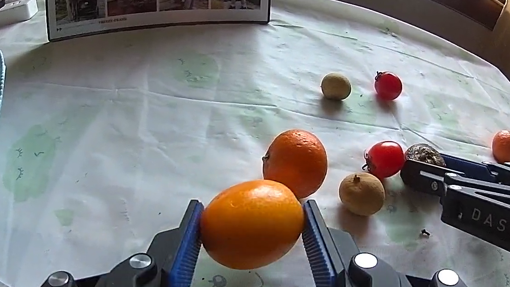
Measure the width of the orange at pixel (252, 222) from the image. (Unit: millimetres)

around 41 mm

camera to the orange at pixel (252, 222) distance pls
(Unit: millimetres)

around 99 mm

